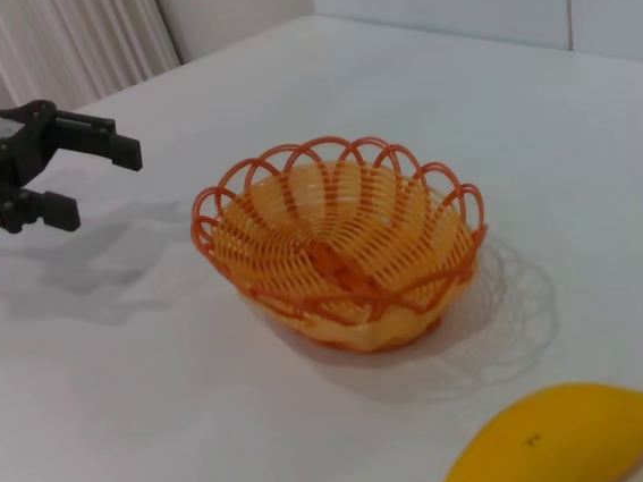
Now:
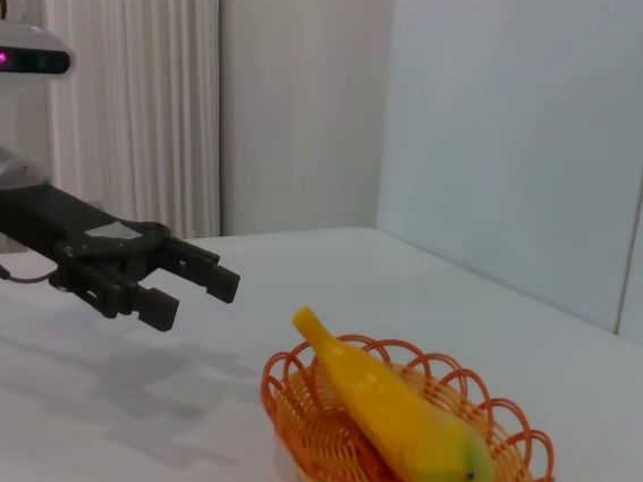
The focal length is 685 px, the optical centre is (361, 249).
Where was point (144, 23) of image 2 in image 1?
out of view
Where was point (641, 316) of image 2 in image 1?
[590, 22]
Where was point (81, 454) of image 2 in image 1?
[33, 345]
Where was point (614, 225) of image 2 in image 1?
out of view
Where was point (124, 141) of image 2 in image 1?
[37, 4]
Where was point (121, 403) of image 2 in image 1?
[67, 283]
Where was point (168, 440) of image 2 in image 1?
[115, 307]
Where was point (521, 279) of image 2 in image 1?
[463, 22]
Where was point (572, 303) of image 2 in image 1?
[519, 31]
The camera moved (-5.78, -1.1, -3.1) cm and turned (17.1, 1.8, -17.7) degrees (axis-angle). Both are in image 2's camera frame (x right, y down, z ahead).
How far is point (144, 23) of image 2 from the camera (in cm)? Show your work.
Match in image 1: out of view, so can't triangulate
Estimated depth ≈ 146.1 cm
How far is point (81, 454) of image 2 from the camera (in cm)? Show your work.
Match in image 1: (33, 345)
Lens distortion: small
Without the rotation = (33, 345) rotated by (-17.1, -1.8, 17.7) degrees = (-65, 447)
Parallax in x = -65 - 81 = -146 px
Pixels from centre = -65 - 361 = -426 px
Depth = (focal length * move right - pixels from centre * move ahead) / parallax = (685 * (-5.78) - (-426) * (-3.1)) / (-146) = (-3959.3 - 1320.6) / (-146) = -5279.9 / (-146) = 36.2 cm
